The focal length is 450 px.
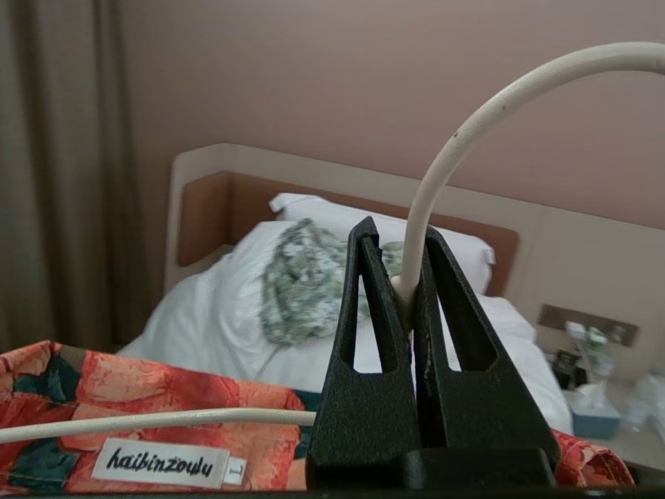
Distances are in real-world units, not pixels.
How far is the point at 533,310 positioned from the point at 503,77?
85.0 centimetres

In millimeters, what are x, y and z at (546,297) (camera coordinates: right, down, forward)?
(805, 180, 1616)

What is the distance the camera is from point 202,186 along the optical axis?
5.131 ft

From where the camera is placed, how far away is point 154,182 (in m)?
1.929

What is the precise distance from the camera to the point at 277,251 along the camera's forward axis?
43.56 inches

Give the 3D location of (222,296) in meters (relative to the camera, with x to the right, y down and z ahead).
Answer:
(-0.261, 0.112, 1.094)

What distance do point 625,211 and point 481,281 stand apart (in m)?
0.600

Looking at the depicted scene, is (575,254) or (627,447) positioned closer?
(627,447)

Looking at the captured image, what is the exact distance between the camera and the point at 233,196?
1.710m

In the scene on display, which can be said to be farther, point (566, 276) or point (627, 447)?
point (566, 276)

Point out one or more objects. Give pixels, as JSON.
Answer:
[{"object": "hanger", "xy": [542, 89]}]

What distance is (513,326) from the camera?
1.191 m

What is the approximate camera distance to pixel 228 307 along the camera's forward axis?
1.054m

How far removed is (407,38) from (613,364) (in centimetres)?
140.4

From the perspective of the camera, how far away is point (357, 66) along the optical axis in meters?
1.565

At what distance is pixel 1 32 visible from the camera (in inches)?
57.14

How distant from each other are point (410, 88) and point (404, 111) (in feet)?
0.264
